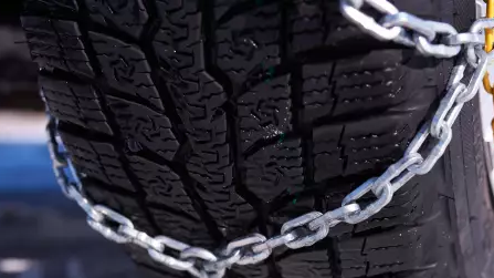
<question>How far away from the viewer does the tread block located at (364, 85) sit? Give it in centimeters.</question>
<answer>around 43.0 centimeters</answer>
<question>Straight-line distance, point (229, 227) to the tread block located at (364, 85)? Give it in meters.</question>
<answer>around 0.100 meters</answer>
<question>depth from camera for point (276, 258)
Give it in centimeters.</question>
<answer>around 49.5 centimeters</answer>
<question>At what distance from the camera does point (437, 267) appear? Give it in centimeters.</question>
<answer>around 49.6 centimeters</answer>
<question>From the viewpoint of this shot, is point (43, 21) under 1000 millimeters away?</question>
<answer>yes</answer>
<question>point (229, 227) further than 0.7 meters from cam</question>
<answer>no</answer>
